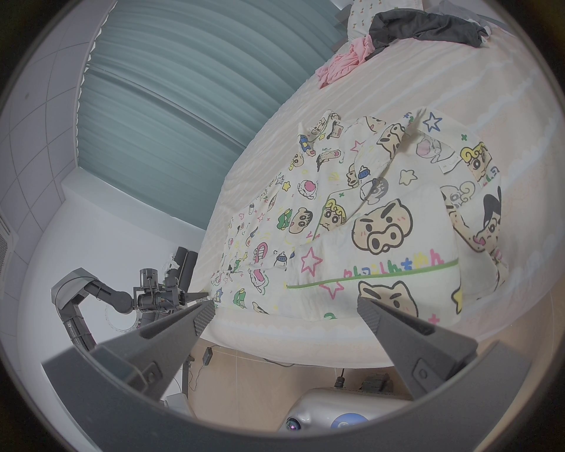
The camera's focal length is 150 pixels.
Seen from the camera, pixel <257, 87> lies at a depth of 42 inches.
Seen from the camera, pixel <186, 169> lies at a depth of 63 inches.
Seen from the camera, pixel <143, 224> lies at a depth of 70 inches.
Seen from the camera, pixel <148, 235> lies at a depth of 70 inches.
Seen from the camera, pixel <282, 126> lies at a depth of 26 inches.
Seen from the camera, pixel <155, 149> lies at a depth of 52 inches.
